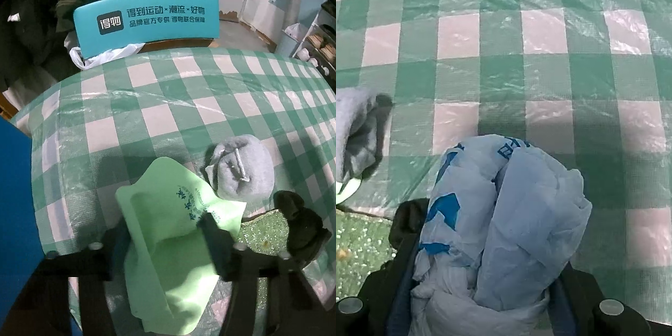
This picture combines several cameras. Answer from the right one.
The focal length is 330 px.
Depth of the counter near 602,41 from the viewer?
A: 13.1 cm
B: 32.5 cm
C: 20.6 cm
D: 51.2 cm

C

Depth estimate for the spot at 419,299, please.
A: 4.6 cm
B: 17.8 cm
C: 9.1 cm
D: 2.3 cm

C

Estimate, in the real 3D scene, the distance from the spot at 501,77 to the counter near 602,41.
A: 7.4 cm
B: 3.5 cm
C: 1.6 cm
D: 0.8 cm

A

Which one is more distant from the lens: the spot at 385,17 or the spot at 618,207?
A: the spot at 618,207
B: the spot at 385,17

B

Am I right that the spot at 501,77 is closer to the camera than the spot at 337,179, or not?
A: Yes
B: No

B

Which lies at the greater depth: the spot at 642,271 or the spot at 456,261?
A: the spot at 456,261
B: the spot at 642,271

B

